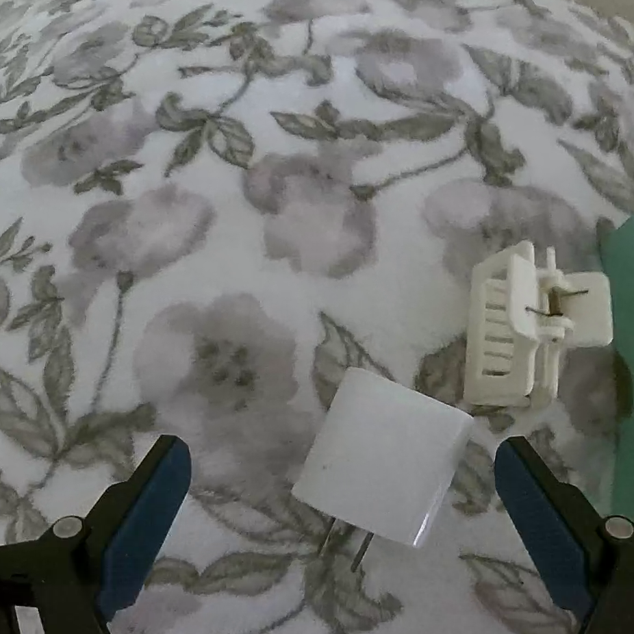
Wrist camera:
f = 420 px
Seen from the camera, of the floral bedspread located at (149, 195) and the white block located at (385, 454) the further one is the floral bedspread.
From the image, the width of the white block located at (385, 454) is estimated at 40 mm.
